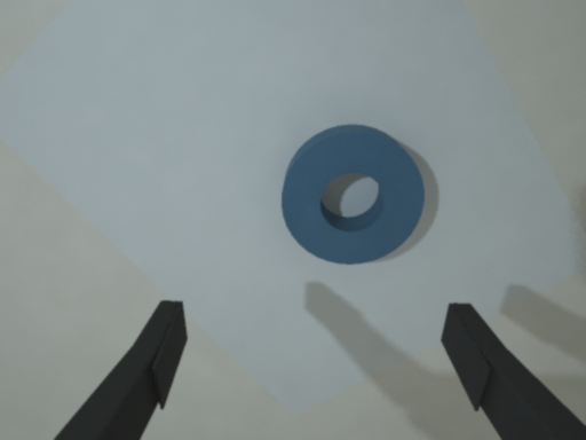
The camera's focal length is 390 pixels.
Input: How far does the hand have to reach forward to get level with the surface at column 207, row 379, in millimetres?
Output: about 87 mm
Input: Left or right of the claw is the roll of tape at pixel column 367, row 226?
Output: right
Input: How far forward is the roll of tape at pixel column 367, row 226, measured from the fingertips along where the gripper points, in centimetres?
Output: about 7 cm
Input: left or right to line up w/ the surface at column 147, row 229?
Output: left
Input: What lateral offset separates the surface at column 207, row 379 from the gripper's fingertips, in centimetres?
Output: 7 cm left
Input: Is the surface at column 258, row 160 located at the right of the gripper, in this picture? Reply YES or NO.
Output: NO
